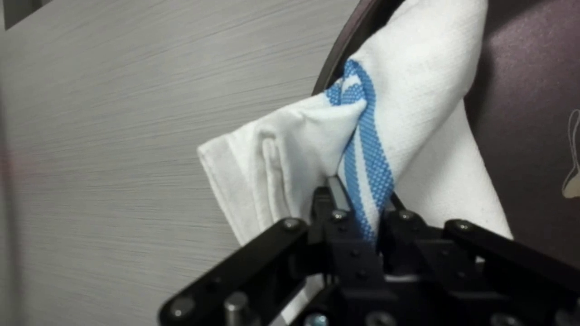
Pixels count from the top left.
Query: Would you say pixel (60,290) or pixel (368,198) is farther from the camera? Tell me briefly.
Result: It would be pixel (60,290).
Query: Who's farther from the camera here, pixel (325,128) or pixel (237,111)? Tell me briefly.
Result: Pixel (237,111) is further.
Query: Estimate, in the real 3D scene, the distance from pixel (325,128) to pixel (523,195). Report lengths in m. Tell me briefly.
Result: Best guess: 0.112 metres.
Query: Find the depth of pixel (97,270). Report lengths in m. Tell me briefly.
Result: Around 0.409 metres.
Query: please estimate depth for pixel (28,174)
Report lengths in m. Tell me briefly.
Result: Maybe 0.493 metres.
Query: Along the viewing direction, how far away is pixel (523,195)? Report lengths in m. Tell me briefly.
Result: It's 0.176 metres away.
